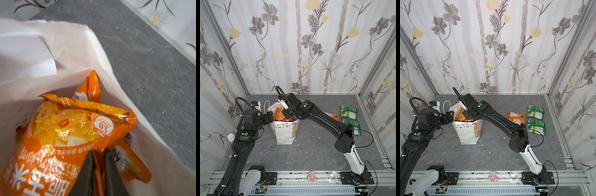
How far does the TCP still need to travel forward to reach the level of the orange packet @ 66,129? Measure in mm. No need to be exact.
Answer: 15 mm.
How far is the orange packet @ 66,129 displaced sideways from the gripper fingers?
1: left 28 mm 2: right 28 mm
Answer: 1
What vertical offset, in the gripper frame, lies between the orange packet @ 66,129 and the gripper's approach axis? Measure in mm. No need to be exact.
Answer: Up 15 mm.
